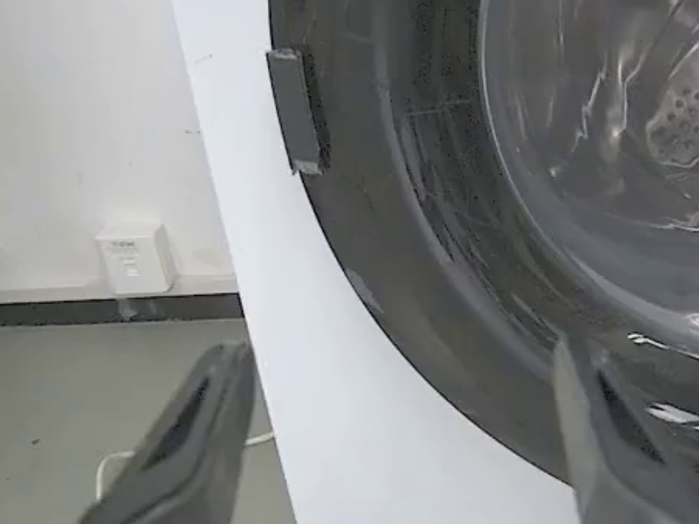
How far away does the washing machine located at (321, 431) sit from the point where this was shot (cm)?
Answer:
51.6 centimetres
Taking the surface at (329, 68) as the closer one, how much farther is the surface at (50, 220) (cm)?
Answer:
78.0 centimetres
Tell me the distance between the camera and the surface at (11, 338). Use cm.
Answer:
122.9 centimetres
